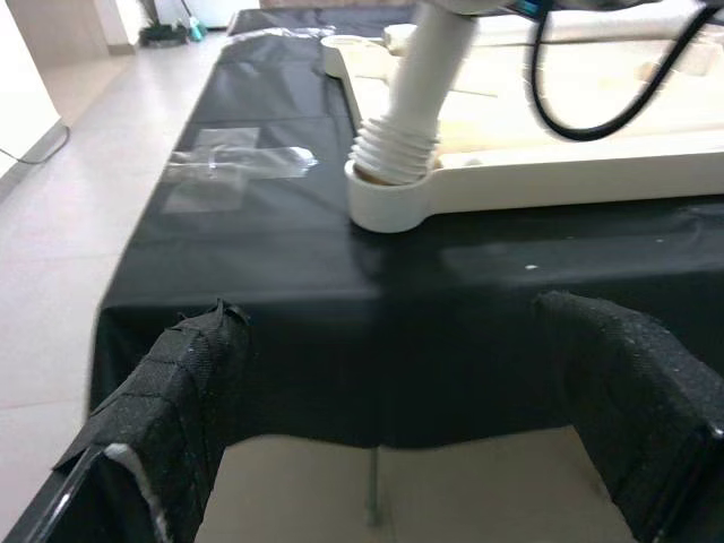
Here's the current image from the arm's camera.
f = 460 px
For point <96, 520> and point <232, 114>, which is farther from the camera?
point <232, 114>
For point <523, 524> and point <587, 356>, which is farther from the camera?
point <523, 524>
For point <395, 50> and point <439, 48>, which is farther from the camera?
point <395, 50>
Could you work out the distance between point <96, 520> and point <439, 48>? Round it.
10 inches
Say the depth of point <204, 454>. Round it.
3 inches
